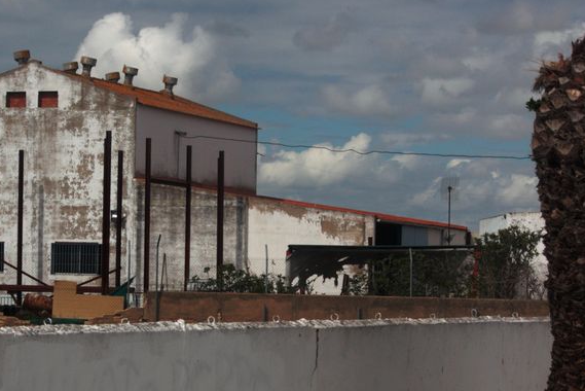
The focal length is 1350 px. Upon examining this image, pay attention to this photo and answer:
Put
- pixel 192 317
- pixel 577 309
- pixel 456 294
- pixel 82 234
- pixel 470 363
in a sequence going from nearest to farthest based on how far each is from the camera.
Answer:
pixel 577 309
pixel 470 363
pixel 192 317
pixel 456 294
pixel 82 234

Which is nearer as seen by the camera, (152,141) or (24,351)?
(24,351)

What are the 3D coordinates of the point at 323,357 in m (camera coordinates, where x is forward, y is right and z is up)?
(10.63, 0.24, -1.28)

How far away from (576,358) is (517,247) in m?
28.2

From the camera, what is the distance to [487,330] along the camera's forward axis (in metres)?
13.3

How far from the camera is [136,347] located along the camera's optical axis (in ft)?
28.1

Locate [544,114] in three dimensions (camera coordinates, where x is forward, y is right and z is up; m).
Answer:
(10.67, 1.97, 0.63)

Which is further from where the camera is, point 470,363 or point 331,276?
point 331,276

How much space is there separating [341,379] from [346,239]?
40.0 meters

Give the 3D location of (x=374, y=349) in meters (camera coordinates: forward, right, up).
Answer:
(11.36, 0.69, -1.30)

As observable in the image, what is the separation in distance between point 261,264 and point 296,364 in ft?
135

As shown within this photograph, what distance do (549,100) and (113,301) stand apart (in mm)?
25931

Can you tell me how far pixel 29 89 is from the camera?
5779cm

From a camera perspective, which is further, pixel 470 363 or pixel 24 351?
pixel 470 363

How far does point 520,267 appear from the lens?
34.8m

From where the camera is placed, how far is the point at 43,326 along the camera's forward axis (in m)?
8.15

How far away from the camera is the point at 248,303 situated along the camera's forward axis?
24.7 m

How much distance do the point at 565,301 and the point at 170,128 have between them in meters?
48.6

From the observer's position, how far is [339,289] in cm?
4628

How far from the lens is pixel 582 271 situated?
405 inches

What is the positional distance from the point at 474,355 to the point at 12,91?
47.4 m

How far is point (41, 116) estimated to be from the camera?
57.3m

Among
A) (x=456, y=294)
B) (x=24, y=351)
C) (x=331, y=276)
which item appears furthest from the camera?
(x=331, y=276)
